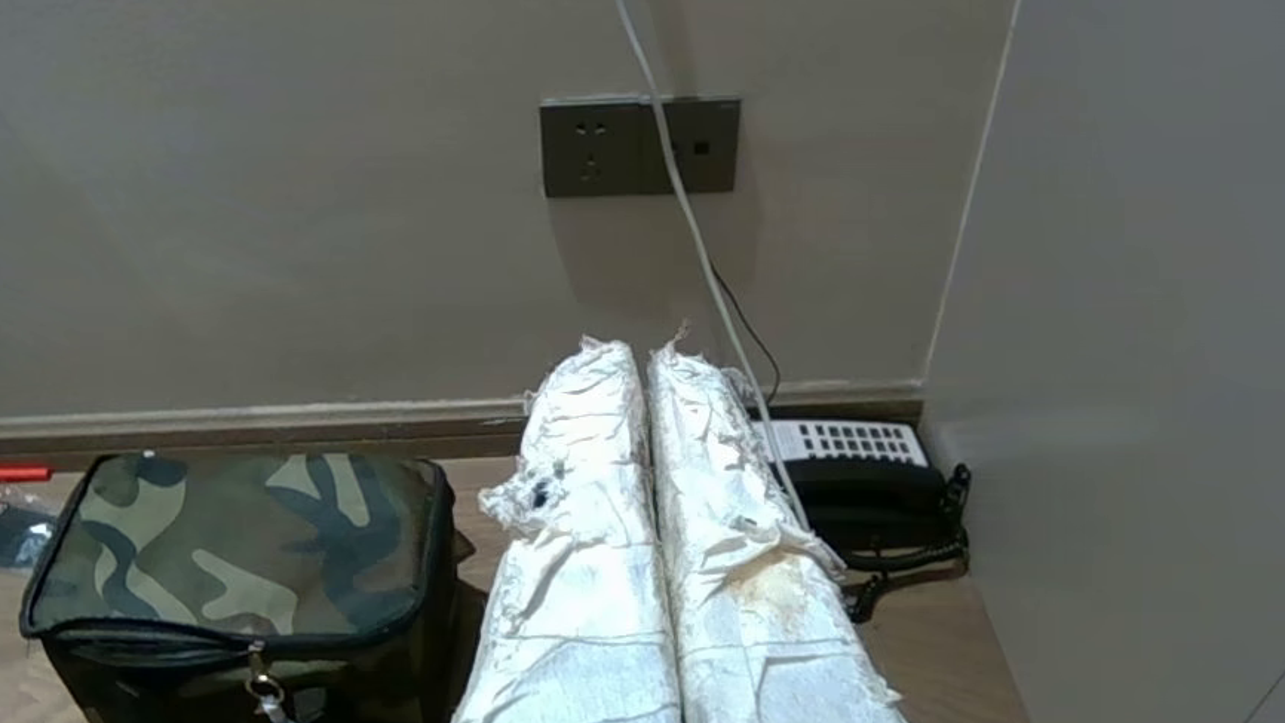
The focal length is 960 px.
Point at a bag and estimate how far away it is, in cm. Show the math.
Location: (241, 587)
Opposite edges: (51, 659), (448, 659)
Span in the image = 448 - 51 = 397 px
True span ≈ 30.6 cm
Distance from the camera = focal length × true span / span in the image = 960 × 30.6 / 397 = 74.0 cm
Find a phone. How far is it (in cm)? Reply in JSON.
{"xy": [882, 502], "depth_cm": 95.2}
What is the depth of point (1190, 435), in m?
0.592
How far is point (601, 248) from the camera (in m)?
0.930
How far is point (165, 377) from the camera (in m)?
1.032
